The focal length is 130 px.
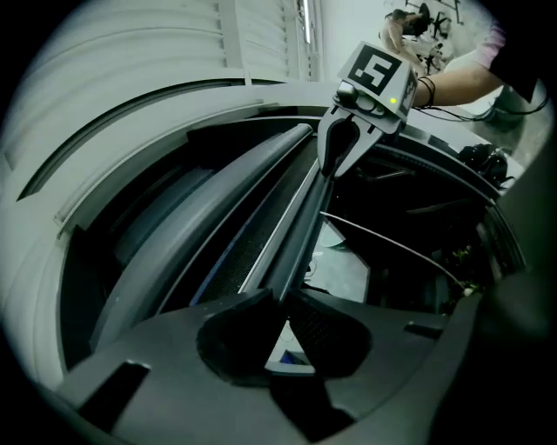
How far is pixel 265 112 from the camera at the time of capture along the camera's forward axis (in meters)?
1.009

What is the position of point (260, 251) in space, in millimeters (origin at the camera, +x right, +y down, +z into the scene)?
(-20, 29, 128)

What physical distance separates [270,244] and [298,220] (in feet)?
0.136

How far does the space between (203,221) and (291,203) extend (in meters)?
0.100

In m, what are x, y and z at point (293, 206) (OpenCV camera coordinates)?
(0.016, -0.019, 0.151)

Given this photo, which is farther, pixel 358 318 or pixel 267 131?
pixel 267 131

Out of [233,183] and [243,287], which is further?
[233,183]

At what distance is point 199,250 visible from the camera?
0.390 ft

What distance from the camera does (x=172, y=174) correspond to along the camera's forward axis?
57.6 cm

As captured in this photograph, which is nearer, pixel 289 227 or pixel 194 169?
pixel 289 227

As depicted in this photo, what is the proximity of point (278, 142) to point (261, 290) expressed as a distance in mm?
246

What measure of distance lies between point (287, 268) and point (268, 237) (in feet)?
0.122

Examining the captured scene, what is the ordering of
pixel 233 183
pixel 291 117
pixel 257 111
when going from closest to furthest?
pixel 233 183 → pixel 291 117 → pixel 257 111

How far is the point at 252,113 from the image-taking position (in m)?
0.884

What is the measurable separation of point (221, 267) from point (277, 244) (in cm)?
6.2

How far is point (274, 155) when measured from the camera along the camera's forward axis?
0.199m

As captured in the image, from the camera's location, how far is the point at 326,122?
6.69 inches

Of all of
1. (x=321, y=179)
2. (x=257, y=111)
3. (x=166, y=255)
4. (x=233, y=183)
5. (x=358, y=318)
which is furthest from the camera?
(x=257, y=111)

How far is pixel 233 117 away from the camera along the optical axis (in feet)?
2.425

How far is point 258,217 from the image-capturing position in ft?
0.492

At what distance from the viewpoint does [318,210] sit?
0.500ft

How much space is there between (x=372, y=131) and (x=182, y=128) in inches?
32.77

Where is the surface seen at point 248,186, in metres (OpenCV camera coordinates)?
(-0.039, -0.044, 0.155)
